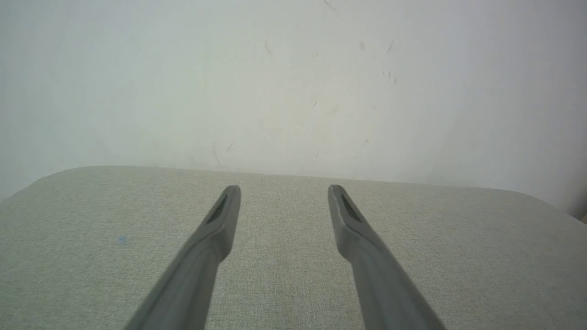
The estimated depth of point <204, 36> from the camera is 46.5 cm.
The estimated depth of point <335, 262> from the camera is 25.7 cm.
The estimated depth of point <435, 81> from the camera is 53.4 cm.
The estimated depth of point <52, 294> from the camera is 19.3 cm.
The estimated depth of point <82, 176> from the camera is 39.5 cm.
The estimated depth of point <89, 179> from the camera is 38.1 cm.
